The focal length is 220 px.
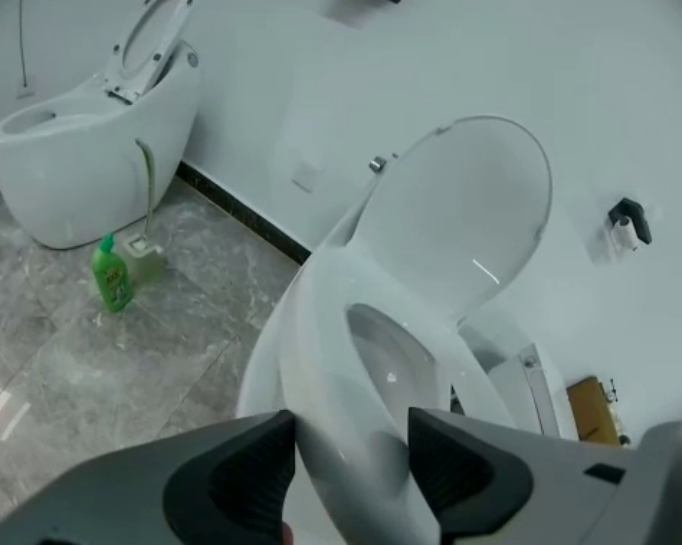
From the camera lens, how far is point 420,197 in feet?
1.28

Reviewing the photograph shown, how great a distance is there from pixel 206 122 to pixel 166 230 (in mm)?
486

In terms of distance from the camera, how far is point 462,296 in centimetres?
43.5

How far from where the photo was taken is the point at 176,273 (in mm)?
617

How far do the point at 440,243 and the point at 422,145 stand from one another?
188 mm

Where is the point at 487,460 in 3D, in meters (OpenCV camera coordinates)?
(0.039, 0.050, 0.038)

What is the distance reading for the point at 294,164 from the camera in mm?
759

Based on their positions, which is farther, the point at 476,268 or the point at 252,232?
the point at 252,232

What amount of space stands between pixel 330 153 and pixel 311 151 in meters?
0.07

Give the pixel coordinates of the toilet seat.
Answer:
(318, 363)

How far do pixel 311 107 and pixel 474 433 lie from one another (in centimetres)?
86.2

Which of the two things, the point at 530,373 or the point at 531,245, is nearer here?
the point at 531,245

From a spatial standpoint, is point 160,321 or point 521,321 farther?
point 521,321

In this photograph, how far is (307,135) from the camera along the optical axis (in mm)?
697

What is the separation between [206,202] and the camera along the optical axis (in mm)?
922

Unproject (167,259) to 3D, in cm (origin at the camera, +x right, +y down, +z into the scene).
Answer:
(-58.3, -5.9, 63.0)

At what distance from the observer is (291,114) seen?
0.68 metres

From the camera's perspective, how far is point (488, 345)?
847mm
